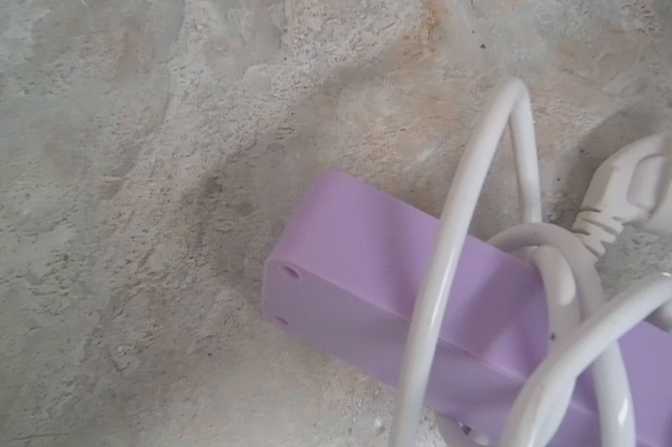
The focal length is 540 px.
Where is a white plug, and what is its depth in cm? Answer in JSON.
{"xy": [645, 184], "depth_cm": 20.3}
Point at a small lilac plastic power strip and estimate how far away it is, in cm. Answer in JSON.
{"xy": [346, 264], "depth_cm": 14.1}
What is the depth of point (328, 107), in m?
0.194
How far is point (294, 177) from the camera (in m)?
0.190
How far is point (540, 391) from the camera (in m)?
0.121
